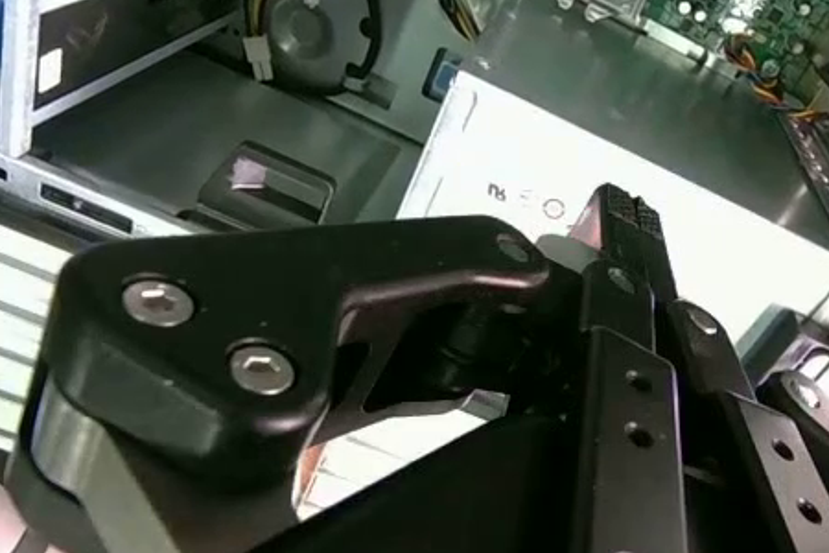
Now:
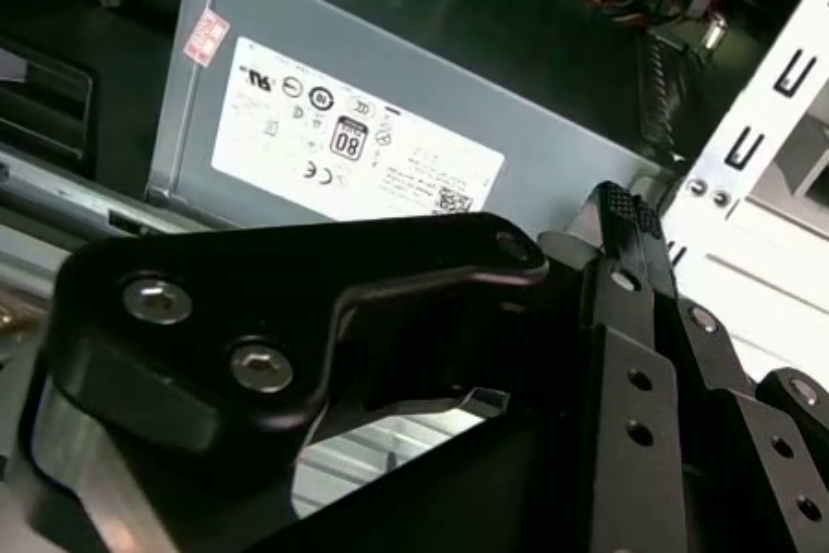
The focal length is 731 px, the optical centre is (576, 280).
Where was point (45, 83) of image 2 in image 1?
[282, 190]
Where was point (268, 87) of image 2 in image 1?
[503, 198]
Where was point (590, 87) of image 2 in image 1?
[779, 186]
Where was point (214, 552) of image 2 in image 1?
on the gripper
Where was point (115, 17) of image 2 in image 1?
[267, 89]
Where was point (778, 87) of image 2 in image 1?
out of view
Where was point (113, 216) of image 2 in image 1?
hidden
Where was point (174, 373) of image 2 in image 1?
on the gripper
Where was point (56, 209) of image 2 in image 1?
hidden
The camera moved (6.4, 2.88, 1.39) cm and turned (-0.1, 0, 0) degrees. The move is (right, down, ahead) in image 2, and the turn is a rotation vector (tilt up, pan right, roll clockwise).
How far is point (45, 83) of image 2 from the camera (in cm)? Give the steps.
In image 1: (282, 190)
Lens distortion: small
With the camera's turn undone = (282, 190) rotated by (0.1, 0, 0) degrees = (282, 189)
Disparity in x = 282 - 45 = 237 px
Pixels from centre = 282 - 576 = -294 px
Depth = (focal length × move right - pixels from centre × move ahead) / disparity = (731 × 6.4 - (-294) × 1.39) / 237 = (4678.4 - (-408.66)) / 237 = 5087.06 / 237 = 21.5 cm
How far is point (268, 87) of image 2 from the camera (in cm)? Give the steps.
In image 1: (503, 198)
Lens distortion: small
With the camera's turn undone = (503, 198) rotated by (0.1, 0, 0) degrees = (503, 197)
Disparity in x = 503 - 268 = 235 px
Pixels from centre = 503 - 576 = -73 px
Depth = (focal length × move right - pixels from centre × move ahead) / disparity = (731 × 6.4 - (-73) × 1.39) / 235 = (4678.4 - (-101.47)) / 235 = 4779.87 / 235 = 20.3 cm
